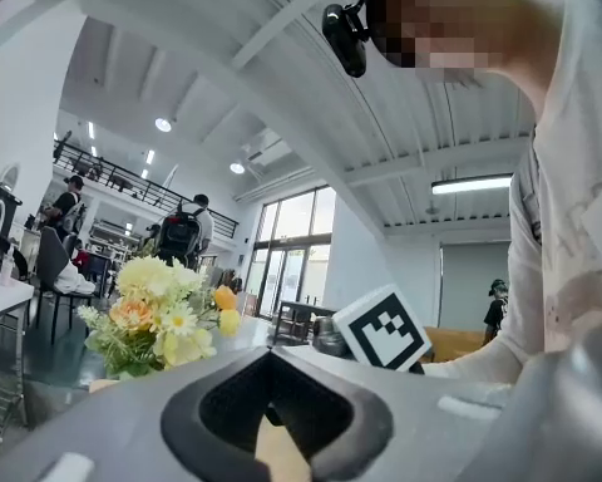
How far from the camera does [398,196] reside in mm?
2919

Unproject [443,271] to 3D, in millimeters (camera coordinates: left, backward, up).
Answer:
(-2596, -3107, -516)

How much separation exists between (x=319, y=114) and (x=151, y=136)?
658.2 cm

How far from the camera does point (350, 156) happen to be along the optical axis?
7.601ft

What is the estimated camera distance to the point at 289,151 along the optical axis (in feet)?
18.024

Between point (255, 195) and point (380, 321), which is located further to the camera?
point (255, 195)

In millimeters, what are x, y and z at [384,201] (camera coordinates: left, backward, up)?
(-1400, -3111, 660)

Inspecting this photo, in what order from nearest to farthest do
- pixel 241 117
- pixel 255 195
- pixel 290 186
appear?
pixel 241 117, pixel 290 186, pixel 255 195

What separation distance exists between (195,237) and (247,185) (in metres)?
6.344

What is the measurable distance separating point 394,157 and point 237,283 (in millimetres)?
5374

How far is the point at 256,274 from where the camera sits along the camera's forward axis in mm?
6086

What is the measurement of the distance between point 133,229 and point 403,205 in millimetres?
7704

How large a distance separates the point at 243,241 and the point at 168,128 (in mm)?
4499

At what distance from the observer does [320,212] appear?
554.4 cm

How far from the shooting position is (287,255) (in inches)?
225.00

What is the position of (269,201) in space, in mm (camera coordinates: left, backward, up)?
(1178, -6995, 1502)

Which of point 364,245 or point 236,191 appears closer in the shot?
point 364,245

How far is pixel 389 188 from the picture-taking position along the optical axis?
109.36 inches

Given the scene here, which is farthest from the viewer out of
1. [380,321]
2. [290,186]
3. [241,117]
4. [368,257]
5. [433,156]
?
[290,186]

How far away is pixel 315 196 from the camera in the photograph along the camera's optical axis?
5861 millimetres

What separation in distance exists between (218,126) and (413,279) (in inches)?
251.27

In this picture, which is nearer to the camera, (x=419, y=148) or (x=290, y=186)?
(x=419, y=148)

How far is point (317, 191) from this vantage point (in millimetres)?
5878
